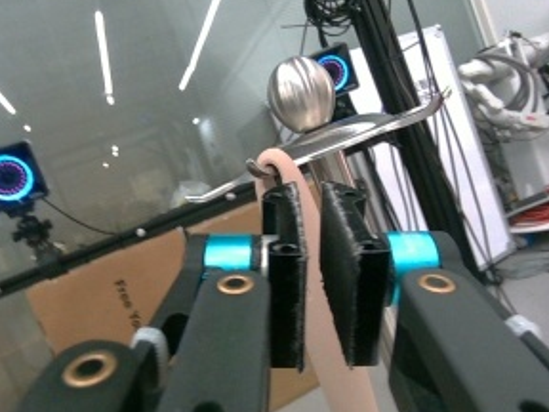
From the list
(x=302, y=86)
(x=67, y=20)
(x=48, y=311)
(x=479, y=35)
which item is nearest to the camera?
(x=302, y=86)

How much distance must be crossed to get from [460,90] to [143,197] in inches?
76.34

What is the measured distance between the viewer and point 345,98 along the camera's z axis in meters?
1.203

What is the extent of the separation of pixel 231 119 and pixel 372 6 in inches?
65.95

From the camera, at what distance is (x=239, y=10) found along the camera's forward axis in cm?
284.4

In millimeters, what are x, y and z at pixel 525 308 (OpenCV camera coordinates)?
(1160, 473, 1929)

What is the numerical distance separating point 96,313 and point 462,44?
3.173 meters

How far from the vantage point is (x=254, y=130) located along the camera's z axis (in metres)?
2.852

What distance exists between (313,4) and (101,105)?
1745 millimetres

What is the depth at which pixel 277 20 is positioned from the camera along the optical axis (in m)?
2.934

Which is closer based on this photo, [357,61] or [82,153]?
[357,61]

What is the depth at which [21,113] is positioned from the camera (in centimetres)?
233.3

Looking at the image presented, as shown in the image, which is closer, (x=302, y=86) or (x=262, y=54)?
(x=302, y=86)

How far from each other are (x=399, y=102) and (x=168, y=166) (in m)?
1.736

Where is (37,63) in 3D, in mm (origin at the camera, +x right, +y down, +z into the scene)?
(-1390, -831, 2375)

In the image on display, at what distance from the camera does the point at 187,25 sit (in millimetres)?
2716

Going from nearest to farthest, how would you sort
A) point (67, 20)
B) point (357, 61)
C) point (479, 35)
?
1. point (357, 61)
2. point (67, 20)
3. point (479, 35)

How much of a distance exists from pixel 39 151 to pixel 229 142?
115.1 centimetres

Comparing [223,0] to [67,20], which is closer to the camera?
[67,20]

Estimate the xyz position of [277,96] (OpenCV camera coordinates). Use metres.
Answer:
(0.001, -0.053, 0.199)

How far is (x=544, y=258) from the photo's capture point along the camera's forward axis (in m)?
2.314

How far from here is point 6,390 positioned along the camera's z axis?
2197 mm

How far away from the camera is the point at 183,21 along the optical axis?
270.6cm
